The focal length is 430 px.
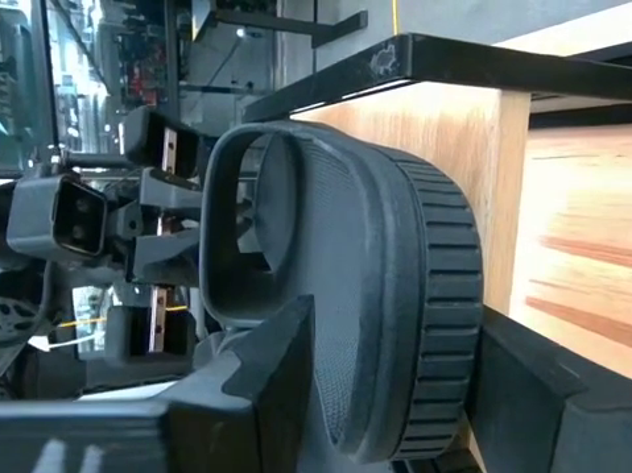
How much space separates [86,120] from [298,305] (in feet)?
12.466

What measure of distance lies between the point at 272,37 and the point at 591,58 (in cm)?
375.9

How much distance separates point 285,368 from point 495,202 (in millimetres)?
81

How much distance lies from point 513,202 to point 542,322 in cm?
19.1

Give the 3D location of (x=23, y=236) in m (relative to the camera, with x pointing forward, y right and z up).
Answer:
(0.309, -0.203, 0.000)

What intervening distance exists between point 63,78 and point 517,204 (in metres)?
3.860

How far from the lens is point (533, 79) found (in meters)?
0.115

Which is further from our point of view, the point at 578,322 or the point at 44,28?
the point at 44,28

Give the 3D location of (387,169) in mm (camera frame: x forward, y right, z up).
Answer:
(99, 17, 16)

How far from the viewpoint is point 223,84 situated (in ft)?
11.960

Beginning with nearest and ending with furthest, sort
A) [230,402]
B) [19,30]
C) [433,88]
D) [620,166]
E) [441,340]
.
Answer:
[230,402] → [441,340] → [433,88] → [620,166] → [19,30]

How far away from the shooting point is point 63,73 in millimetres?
3263

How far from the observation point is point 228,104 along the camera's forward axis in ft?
12.232

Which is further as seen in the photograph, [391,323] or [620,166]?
[620,166]

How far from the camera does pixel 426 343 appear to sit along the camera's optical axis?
84 mm

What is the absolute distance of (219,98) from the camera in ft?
12.123

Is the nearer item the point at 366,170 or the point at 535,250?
the point at 366,170

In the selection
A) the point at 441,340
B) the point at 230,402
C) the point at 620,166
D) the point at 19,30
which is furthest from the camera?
the point at 19,30

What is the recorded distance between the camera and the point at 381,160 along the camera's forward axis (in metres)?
0.103

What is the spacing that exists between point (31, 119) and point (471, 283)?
3821mm

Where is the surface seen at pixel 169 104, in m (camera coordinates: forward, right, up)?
(3.540, -1.179, 1.069)

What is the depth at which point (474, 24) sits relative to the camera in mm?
1464

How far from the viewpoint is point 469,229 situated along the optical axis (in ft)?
0.295
